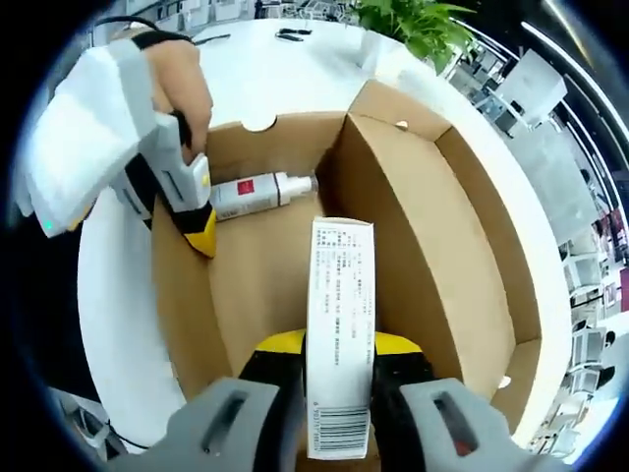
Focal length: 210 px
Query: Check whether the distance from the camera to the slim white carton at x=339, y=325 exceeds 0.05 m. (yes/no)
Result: Yes
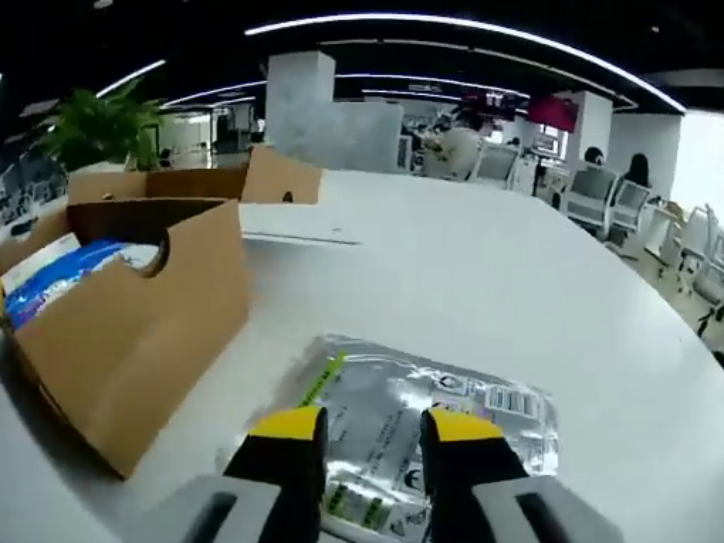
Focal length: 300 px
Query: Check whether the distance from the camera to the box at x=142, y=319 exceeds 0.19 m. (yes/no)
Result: No
